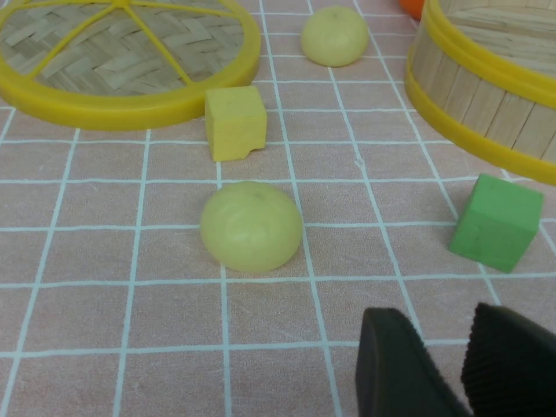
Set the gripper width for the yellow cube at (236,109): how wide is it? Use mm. 39
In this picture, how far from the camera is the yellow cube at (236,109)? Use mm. 331
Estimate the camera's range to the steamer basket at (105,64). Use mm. 375
